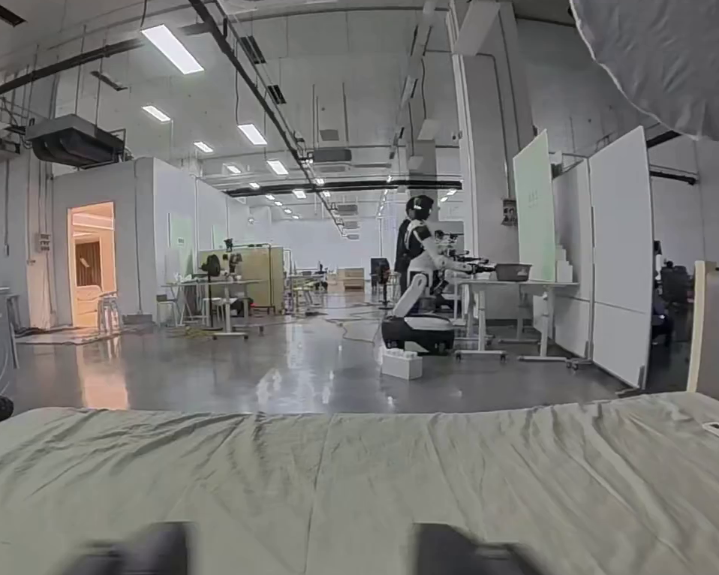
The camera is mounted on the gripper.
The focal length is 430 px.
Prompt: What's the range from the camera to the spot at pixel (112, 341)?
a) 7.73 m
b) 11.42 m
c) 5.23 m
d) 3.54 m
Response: c)

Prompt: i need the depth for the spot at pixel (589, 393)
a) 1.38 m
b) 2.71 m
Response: b)

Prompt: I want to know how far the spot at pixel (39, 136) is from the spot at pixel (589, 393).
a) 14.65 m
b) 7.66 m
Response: b)

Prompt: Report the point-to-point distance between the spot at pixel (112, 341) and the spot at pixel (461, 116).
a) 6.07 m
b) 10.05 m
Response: a)

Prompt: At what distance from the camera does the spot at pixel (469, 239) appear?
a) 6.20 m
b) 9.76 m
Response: a)

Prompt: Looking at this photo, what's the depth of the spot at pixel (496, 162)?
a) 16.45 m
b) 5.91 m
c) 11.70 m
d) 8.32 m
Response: b)

